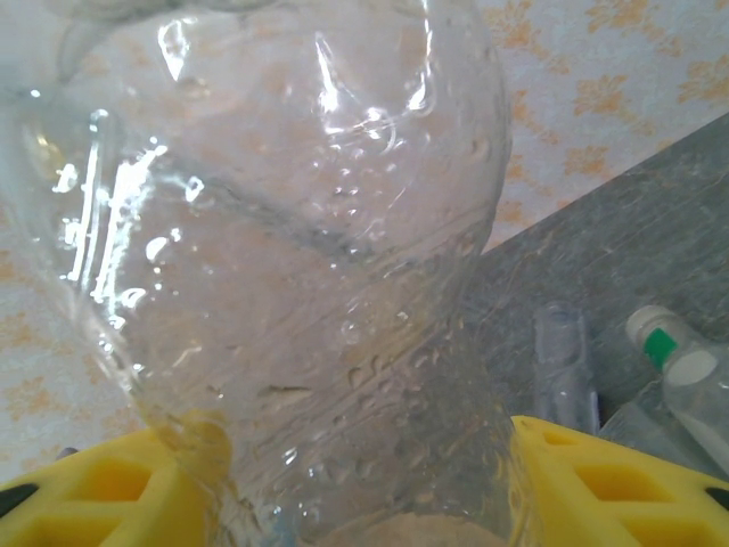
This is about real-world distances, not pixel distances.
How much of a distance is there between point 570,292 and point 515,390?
0.437 feet

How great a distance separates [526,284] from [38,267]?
690mm

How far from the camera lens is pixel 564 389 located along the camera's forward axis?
0.413 m

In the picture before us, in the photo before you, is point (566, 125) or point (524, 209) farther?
point (524, 209)

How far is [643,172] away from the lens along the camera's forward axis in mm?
495

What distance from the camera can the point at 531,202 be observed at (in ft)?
2.046

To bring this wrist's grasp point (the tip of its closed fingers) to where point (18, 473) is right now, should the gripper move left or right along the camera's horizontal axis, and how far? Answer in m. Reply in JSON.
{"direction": "left", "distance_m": 0.449}

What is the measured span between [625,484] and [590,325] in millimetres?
446

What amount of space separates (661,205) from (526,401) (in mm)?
253

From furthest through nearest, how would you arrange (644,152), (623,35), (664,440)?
(644,152), (623,35), (664,440)

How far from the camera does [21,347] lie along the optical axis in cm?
60.1

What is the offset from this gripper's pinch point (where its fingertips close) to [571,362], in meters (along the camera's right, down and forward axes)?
(0.192, 0.054, 0.329)

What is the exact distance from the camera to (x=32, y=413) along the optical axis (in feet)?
1.923

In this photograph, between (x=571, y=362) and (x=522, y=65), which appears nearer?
(x=571, y=362)

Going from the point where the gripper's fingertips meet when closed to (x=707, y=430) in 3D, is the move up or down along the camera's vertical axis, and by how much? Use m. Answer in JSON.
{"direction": "down", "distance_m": 0.066}

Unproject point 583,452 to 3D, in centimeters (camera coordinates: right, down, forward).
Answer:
(3.6, 3.0, 7.3)

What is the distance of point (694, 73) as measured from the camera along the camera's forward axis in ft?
1.366

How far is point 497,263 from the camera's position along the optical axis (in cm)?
68.7

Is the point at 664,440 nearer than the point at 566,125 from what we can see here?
Yes

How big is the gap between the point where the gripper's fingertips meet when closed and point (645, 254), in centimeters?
45.2

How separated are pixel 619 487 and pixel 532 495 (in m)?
0.015

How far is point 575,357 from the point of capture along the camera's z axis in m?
0.426

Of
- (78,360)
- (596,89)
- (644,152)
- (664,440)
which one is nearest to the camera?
(664,440)

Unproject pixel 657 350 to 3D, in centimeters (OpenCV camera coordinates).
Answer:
(22.3, 6.2, 34.0)

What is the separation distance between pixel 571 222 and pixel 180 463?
58.5 cm

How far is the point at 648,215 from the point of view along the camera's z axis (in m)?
0.461

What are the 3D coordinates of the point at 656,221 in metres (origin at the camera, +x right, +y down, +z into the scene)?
(0.293, -0.049, 0.450)
